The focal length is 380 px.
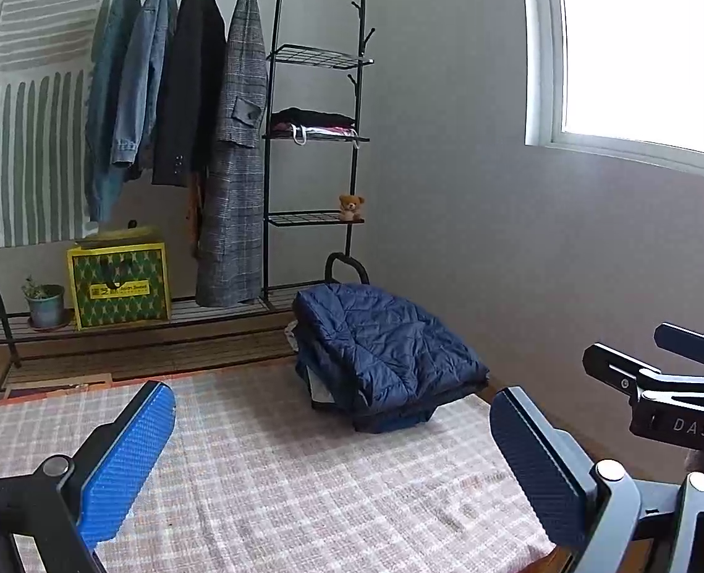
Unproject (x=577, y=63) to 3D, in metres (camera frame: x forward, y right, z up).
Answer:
(0.987, 0.806, 0.768)

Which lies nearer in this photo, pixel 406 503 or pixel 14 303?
pixel 406 503

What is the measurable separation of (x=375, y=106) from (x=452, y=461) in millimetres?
1768

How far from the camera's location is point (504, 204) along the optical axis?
1.324 m

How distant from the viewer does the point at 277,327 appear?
1724mm

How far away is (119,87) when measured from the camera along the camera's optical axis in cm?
80.9

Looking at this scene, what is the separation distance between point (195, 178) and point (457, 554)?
121.5 centimetres

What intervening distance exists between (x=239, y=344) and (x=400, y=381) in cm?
107.1

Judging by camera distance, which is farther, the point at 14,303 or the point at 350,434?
the point at 14,303

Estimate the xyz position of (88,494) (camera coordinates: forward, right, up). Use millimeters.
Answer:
(59, -57, -47)

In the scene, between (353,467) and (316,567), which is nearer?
(316,567)

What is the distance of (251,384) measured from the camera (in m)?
0.791

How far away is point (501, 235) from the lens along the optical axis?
135.8 cm

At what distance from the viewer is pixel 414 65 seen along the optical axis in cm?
156.7

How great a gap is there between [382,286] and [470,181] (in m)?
0.782

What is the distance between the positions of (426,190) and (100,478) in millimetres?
1708

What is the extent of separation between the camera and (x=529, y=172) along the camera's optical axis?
1.214m

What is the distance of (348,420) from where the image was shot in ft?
2.333

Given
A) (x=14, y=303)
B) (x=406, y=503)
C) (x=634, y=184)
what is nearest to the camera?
(x=406, y=503)

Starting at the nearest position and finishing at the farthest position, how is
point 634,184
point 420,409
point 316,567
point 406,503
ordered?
1. point 316,567
2. point 406,503
3. point 420,409
4. point 634,184

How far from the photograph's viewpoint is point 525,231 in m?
1.264

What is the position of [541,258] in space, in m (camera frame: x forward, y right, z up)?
(1.221, 0.671, 0.094)

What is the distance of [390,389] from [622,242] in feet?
2.968
